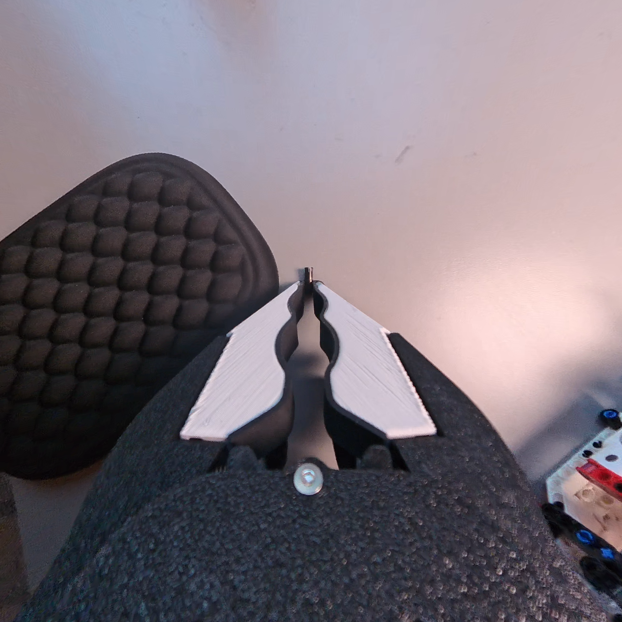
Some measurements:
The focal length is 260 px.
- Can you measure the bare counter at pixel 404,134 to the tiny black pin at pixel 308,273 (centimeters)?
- 10.5 cm
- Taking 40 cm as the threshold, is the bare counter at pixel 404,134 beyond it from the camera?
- Nope
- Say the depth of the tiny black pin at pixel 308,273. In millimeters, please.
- 152 mm
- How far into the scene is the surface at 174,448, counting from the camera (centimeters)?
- 6.1 cm
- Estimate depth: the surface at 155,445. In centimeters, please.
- 6.1 cm
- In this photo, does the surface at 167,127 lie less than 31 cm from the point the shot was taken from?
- Yep
